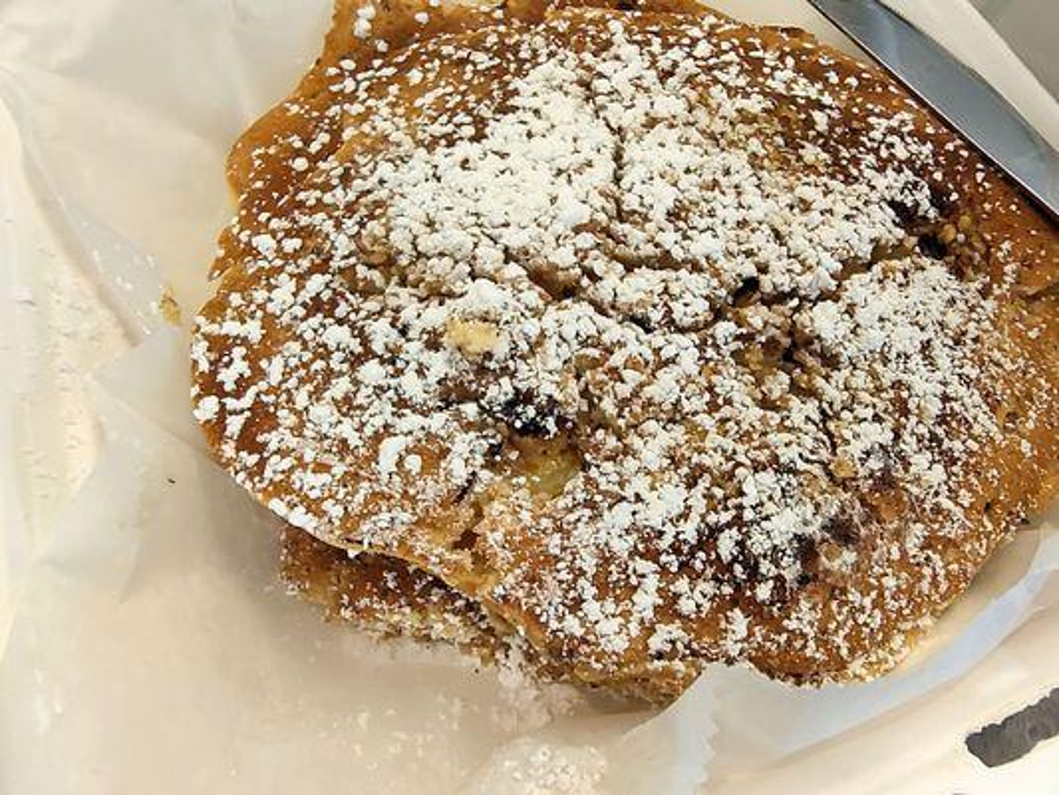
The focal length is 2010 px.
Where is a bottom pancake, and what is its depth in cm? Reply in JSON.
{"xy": [420, 609], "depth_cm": 32.8}
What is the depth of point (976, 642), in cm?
31.0
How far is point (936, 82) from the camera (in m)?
0.351
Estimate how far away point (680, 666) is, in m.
0.308
